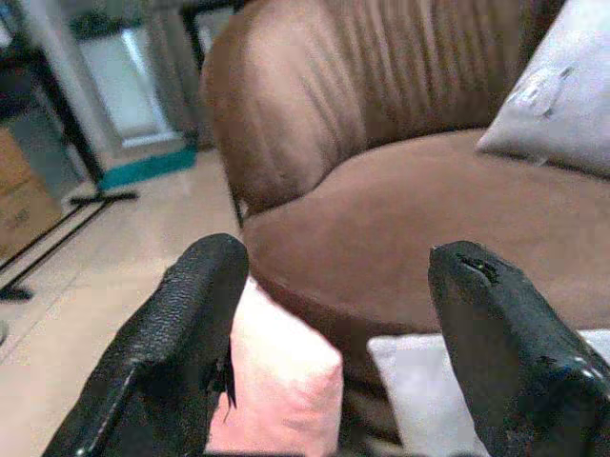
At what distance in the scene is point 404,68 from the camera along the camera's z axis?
781 millimetres

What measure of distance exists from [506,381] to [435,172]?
1.973 ft

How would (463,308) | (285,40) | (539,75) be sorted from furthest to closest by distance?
(285,40) → (539,75) → (463,308)

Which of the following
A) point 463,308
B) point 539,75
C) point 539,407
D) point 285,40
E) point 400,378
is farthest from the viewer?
point 285,40

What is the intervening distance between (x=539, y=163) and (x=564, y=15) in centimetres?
21.8

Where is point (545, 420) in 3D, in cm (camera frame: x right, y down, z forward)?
(3.7, 3.0, 6.0)

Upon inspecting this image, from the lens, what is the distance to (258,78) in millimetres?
624

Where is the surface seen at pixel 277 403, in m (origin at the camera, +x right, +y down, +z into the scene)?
(-0.037, 0.206, 0.462)

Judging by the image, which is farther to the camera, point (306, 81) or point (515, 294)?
point (306, 81)

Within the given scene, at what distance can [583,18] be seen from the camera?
1.764ft

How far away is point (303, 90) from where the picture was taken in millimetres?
701

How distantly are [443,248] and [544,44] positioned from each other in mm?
649

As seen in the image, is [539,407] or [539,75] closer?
[539,407]

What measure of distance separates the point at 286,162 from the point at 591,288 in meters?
0.45

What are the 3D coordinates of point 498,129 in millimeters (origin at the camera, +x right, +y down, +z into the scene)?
(304, -159, 620)

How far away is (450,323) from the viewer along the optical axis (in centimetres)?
9.1

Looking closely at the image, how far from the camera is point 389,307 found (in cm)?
45.9

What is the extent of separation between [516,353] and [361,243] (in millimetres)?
461

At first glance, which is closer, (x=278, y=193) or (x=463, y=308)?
(x=463, y=308)

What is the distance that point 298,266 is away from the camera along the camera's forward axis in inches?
21.35

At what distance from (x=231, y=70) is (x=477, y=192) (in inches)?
16.56

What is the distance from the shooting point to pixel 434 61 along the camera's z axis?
0.78 m

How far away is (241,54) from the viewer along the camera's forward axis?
0.63 m
